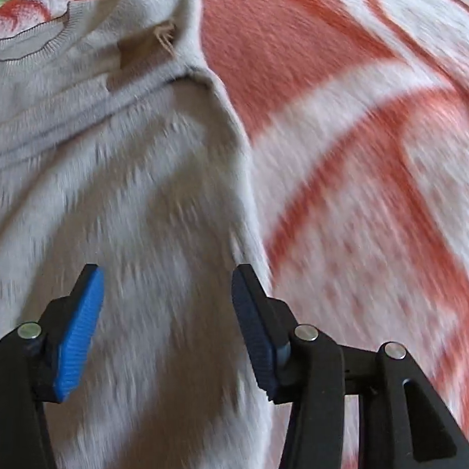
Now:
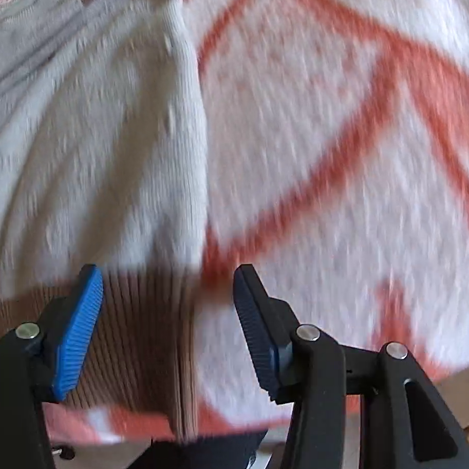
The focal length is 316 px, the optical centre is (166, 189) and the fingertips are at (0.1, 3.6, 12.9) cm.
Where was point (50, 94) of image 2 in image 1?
[59, 211]
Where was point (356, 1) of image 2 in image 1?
[451, 231]
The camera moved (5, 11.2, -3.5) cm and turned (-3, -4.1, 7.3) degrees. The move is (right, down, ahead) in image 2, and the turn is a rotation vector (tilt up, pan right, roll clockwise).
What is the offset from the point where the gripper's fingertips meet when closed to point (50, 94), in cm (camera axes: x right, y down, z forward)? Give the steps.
Match in image 1: (59, 211)
Lens distortion: too large to triangulate
Depth by eye: about 28.7 cm
Right of the camera: about -11.4 cm
Down from the camera: about -9.4 cm
Offset = (right, down, depth) - fingertips = (-11.4, -9.4, 28.7) - (0.1, 3.6, 12.9) = (-11.5, -13.0, 15.8) cm
If I closed now, would that point be between the fingertips? no
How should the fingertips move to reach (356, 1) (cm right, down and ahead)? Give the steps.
Match in image 1: (451, 231)
Lens distortion: too large to triangulate
Depth by eye: about 14.2 cm
Right of the camera: about 11.7 cm
Down from the camera: about -11.5 cm
Offset = (right, down, depth) - fingertips = (11.7, -11.5, 14.2) - (0.1, 3.6, 12.9) = (11.6, -15.1, 1.3) cm
If I closed now, would that point be between the fingertips? no
